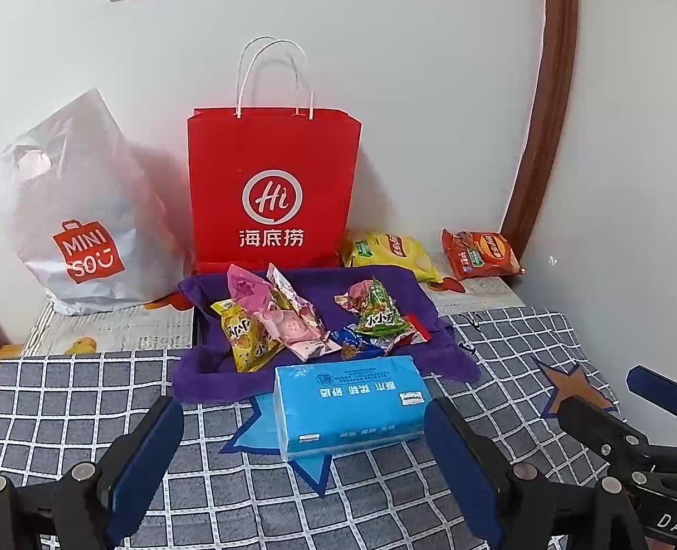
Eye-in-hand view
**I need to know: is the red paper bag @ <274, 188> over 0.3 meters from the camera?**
Yep.

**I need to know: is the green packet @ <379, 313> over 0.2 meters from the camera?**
Yep.

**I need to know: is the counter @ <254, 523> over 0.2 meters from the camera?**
Yep.

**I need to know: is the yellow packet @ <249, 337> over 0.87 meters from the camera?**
Nope.

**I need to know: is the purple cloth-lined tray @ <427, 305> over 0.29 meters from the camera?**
Yep.

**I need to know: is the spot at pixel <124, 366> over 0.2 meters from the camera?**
Yep.

